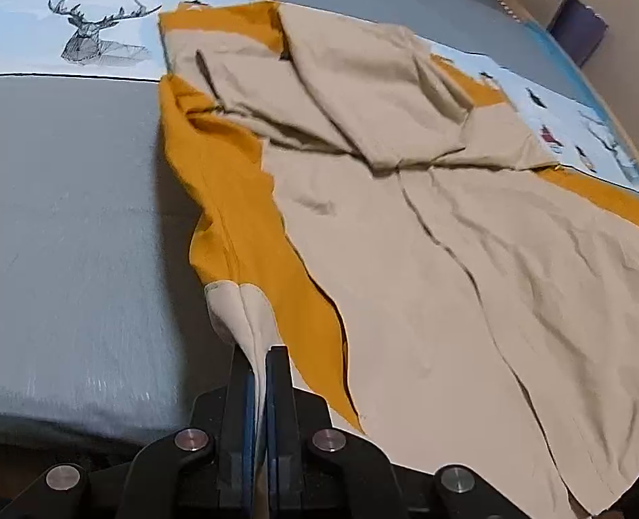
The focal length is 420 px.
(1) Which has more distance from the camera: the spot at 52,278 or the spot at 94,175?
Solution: Looking at the spot at 94,175 and the spot at 52,278, the one further back is the spot at 94,175.
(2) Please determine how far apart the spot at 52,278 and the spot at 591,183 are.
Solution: distance from the spot at 52,278 to the spot at 591,183 is roughly 920 mm
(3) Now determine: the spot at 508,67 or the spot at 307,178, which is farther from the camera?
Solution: Looking at the spot at 508,67 and the spot at 307,178, the one further back is the spot at 508,67.
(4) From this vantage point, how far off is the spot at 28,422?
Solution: The spot at 28,422 lies at roughly 224 mm from the camera.
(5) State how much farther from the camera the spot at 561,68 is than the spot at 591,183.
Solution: The front-to-back separation from the spot at 591,183 back to the spot at 561,68 is 386 mm.
